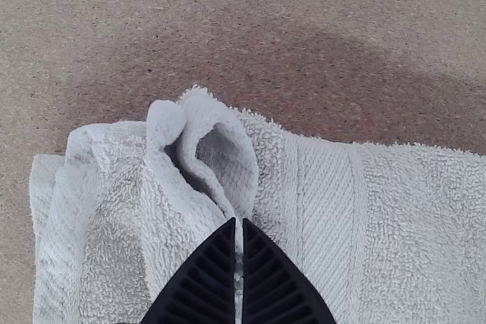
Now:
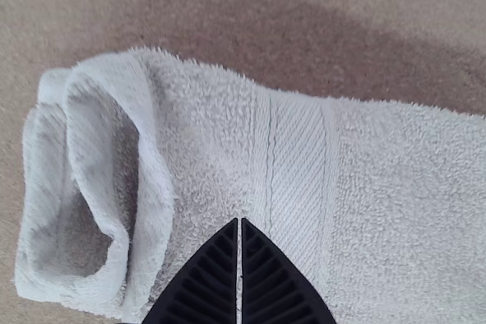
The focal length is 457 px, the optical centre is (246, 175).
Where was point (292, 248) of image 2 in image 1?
hidden
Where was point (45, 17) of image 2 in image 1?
[45, 46]
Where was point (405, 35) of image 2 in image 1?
[425, 68]
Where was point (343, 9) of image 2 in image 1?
[361, 40]
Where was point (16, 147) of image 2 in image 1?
[21, 186]
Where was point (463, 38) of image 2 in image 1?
[482, 68]
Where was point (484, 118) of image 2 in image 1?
out of view
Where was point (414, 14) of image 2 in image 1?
[434, 44]
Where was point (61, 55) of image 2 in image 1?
[63, 89]
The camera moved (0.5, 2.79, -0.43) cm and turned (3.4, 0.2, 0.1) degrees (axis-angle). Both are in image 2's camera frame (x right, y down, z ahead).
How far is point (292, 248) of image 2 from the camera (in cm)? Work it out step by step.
In image 1: hidden, so can't triangulate
Depth by eye ≈ 17.8 cm
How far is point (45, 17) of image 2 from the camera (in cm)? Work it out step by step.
In image 1: (45, 46)
Lens distortion: too large to triangulate
Depth by eye ≈ 18.2 cm
